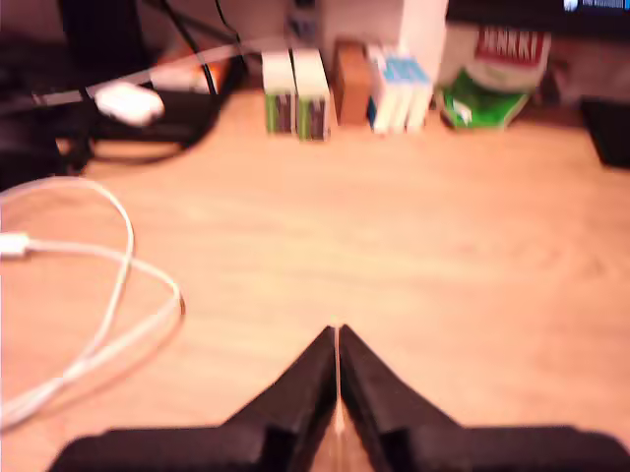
What distance separates the surface at (282, 66) from the camera in cm? Answer: 49.0
Estimate how far the surface at (233, 383) lies from the surface at (418, 143) in the physical scene. In cm, please. Answer: 33.2
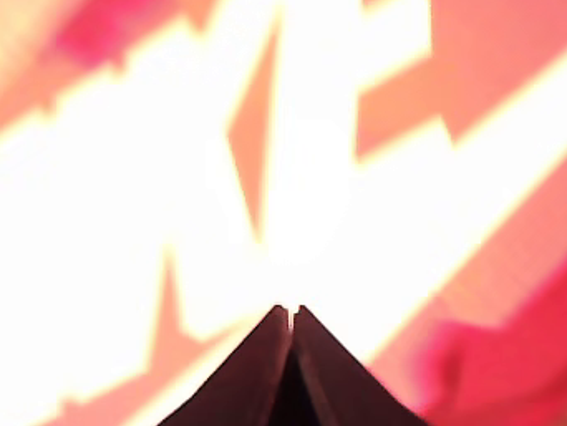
What distance separates the surface at (169, 50) from the camera in cm? Answer: 25.5
Estimate how far the surface at (169, 50) lies from the surface at (29, 168) in the physical scene. In cm, please. Answer: 7.1
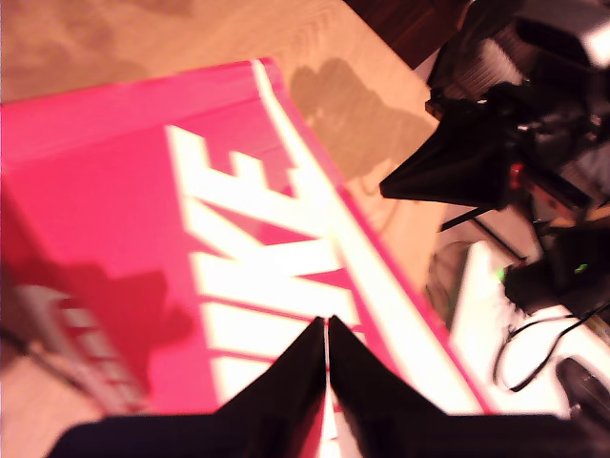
What distance separates the surface at (102, 435) from the camera in cm? Answer: 5.6
Estimate how far the surface at (376, 167) lies from the surface at (102, 435) in the physical scene. In cm, please. Answer: 50.5
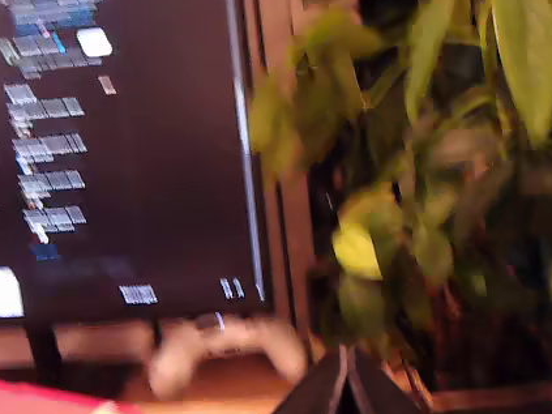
What distance separates the surface at (543, 12) from the camera in cm? Answer: 24.7
Estimate how far the surface at (191, 182) lies from the surface at (89, 8) in the physical scene. In cm, please. Answer: 15.3
